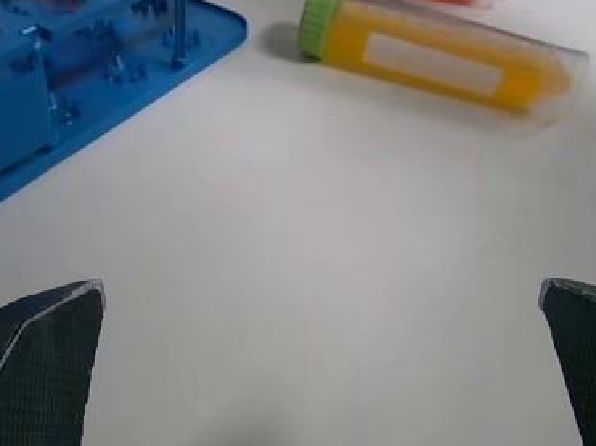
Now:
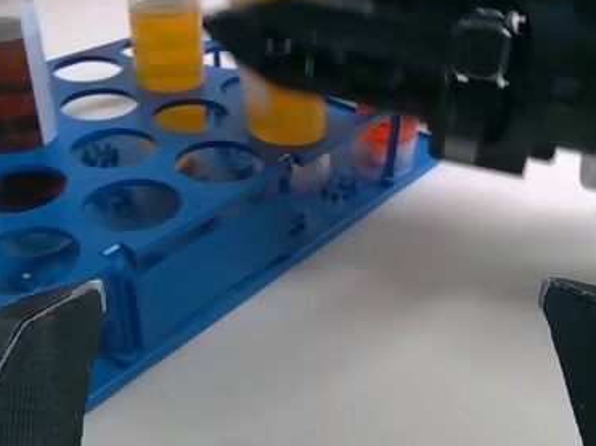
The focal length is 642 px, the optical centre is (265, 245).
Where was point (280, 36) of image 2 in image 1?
moved
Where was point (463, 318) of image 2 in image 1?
[243, 204]
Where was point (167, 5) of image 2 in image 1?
out of view
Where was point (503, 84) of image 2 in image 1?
moved
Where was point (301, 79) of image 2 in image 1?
moved
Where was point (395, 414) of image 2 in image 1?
[158, 309]
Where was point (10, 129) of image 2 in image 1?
out of view
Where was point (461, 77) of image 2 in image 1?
moved
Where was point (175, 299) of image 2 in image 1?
out of view
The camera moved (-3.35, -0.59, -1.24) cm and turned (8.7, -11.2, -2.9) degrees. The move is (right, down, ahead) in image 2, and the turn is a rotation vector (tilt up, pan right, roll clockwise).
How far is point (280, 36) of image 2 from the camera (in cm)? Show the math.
Same point in image 1: it moved, so can't triangulate
Depth ≈ 18.1 cm
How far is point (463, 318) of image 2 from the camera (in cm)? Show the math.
Same point in image 1: (243, 204)
Lens distortion: small
With the camera's turn undone = (243, 204) rotated by (-8.7, 11.2, 2.9) degrees = (369, 304)
Parallax in x = 369 − 463 = -94 px
Pixels from centre = 369 − 265 = 104 px
Depth = (focal length × move right − pixels from centre × move ahead) / parallax = (642 × (-3.35) − 104 × (-1.24)) / (-94) = (-2150.7 − (-128.96)) / (-94) = -2021.74 / (-94) = 21.5 cm
